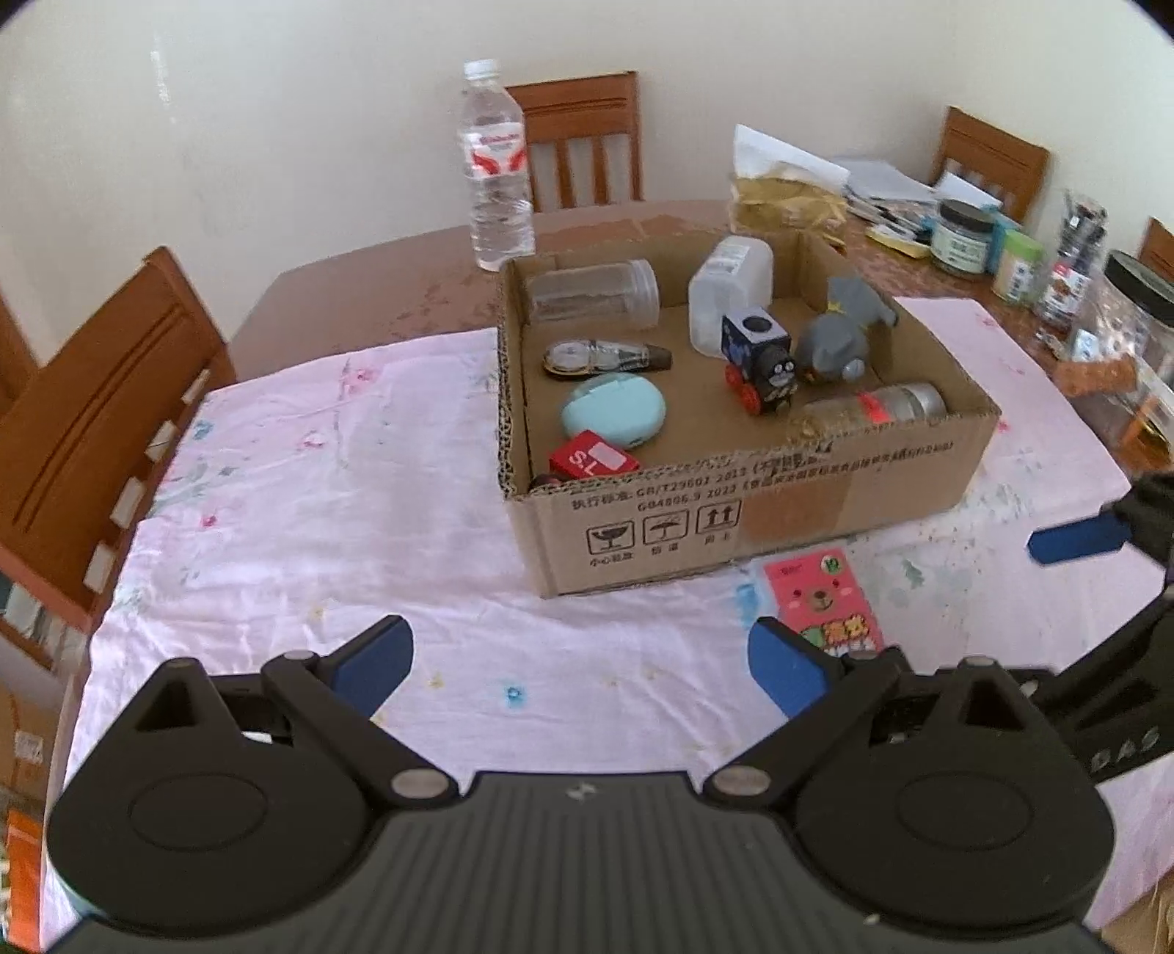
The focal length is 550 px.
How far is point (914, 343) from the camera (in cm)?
27.9
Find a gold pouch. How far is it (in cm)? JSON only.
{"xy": [786, 202], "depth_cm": 49.5}
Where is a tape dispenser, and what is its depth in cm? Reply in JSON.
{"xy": [606, 358], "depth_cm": 35.3}
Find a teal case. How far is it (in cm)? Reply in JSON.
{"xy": [613, 412], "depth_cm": 29.4}
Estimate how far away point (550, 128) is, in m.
1.01
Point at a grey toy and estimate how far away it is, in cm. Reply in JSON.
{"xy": [837, 338], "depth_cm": 28.5}
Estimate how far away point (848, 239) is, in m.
0.54
